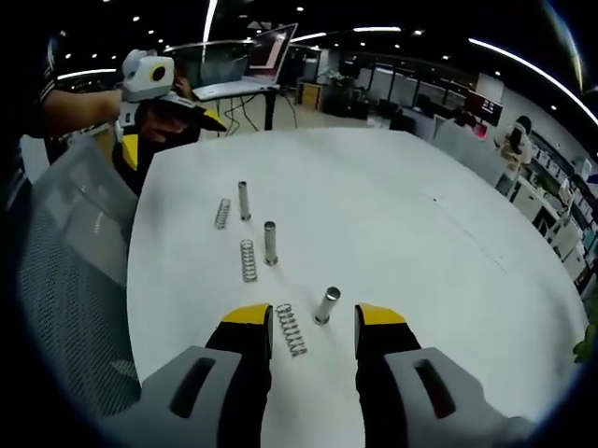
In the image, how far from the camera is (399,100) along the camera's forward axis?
3950 mm

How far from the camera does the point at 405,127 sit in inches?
145.44

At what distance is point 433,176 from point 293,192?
18.15 inches

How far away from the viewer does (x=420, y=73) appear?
3195mm

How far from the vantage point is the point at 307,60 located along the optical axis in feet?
13.209

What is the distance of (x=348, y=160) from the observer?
48.7 centimetres

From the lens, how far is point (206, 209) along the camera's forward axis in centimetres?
28.4

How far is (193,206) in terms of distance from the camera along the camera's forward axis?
285 millimetres

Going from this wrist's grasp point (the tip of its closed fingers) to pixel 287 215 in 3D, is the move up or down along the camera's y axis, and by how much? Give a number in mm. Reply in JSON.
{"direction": "up", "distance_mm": 72}

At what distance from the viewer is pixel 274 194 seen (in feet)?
1.090

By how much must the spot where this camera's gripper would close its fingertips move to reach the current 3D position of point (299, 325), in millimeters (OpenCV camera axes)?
(-11, 38, 48)

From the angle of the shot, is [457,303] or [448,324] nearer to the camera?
[448,324]

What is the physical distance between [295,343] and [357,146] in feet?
1.913

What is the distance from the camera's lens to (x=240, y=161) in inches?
16.31

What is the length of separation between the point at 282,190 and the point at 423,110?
485.3cm

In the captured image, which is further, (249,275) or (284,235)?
(284,235)

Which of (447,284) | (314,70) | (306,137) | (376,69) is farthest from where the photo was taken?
(314,70)

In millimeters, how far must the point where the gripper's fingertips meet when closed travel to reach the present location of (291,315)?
66

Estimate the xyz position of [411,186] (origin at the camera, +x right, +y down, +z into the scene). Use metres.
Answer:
(0.259, -0.089, 0.435)

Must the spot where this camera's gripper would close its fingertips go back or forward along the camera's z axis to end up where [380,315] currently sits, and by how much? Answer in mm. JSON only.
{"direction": "back", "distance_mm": 39}

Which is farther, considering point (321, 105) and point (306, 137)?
point (321, 105)

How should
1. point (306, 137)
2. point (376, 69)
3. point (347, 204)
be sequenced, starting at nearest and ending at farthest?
point (347, 204)
point (306, 137)
point (376, 69)

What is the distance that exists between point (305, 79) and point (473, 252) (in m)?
5.645

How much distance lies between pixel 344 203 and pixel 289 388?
0.945 ft

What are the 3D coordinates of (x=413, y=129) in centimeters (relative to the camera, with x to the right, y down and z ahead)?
(235.4, -204.6, 355.2)

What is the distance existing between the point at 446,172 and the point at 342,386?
75.2 centimetres

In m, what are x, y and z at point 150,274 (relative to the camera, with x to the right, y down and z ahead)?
(-0.191, 0.065, 0.182)
